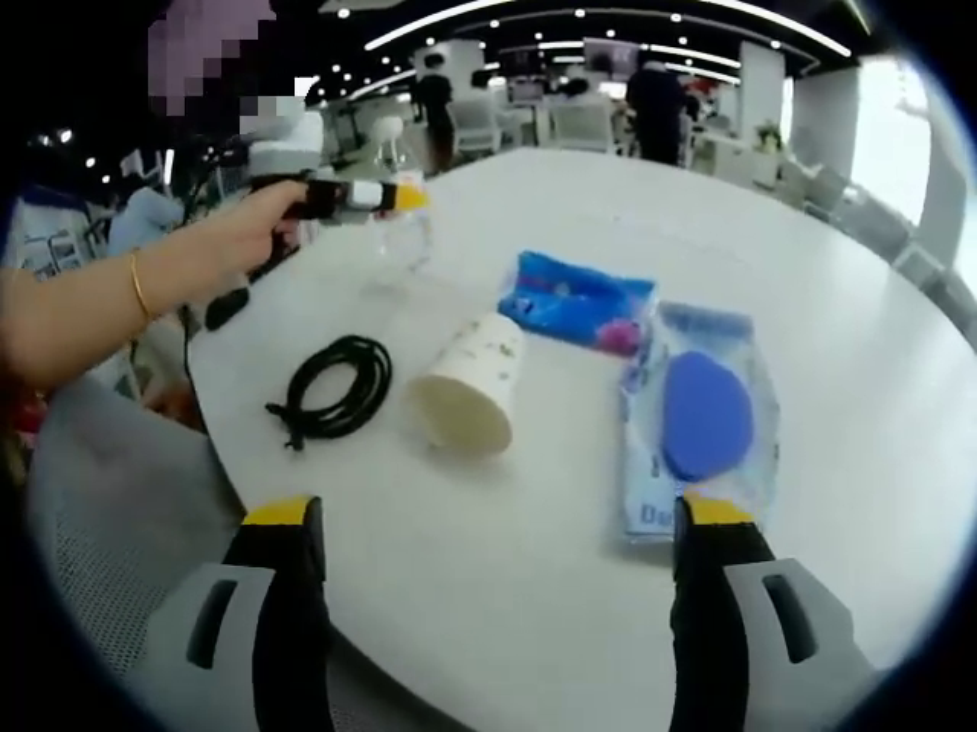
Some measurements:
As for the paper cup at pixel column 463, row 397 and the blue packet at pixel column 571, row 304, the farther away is the blue packet.
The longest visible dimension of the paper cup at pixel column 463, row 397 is 83 millimeters.
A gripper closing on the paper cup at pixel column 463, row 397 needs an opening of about 50 millimeters.
